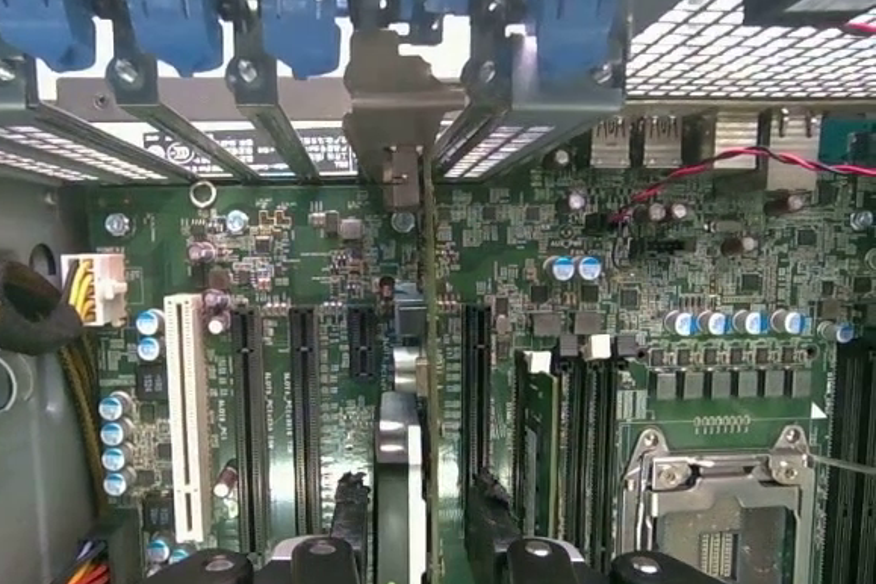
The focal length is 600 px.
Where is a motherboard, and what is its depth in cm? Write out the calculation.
Location: (636, 369)
Endpoints: (103, 435), (836, 396)
Apparent size = √((836 - 103)² + (435 - 396)²) = 734 px
Real size ≈ 27.1 cm
Depth = focal length · real size / apparent size = 600 · 27.1 / 734 = 22.2 cm
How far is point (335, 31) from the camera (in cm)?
9.1
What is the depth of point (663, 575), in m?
0.10
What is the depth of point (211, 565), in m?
0.10
